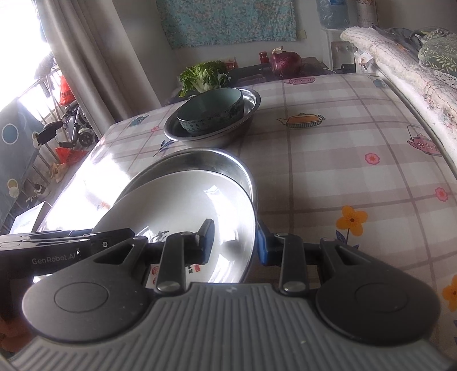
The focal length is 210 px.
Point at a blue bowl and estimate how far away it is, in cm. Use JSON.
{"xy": [214, 116], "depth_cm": 30.2}
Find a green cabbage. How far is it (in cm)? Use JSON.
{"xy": [205, 76], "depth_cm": 61.4}
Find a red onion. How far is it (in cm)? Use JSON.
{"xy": [286, 63], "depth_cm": 54.0}
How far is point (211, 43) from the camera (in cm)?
176.9
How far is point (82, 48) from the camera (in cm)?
109.0
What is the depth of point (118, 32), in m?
1.239
